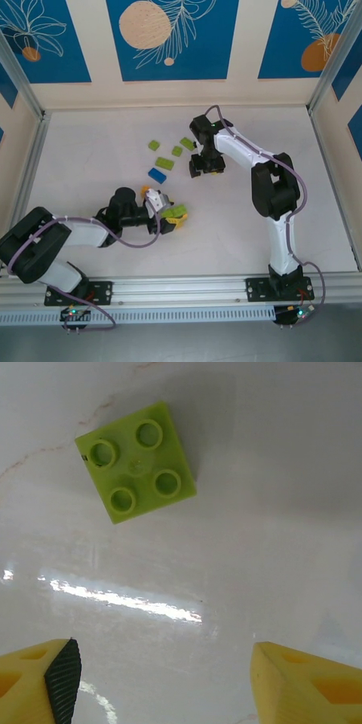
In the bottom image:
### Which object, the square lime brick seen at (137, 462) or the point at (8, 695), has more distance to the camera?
the square lime brick seen at (137, 462)

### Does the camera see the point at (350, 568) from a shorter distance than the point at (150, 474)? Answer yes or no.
no

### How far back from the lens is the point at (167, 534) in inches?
~5.2 inches

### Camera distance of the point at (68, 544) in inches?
~5.3 inches

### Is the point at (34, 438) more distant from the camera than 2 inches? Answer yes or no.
yes

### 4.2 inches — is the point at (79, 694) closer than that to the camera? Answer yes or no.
no

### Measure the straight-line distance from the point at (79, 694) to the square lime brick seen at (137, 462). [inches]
~5.3 inches

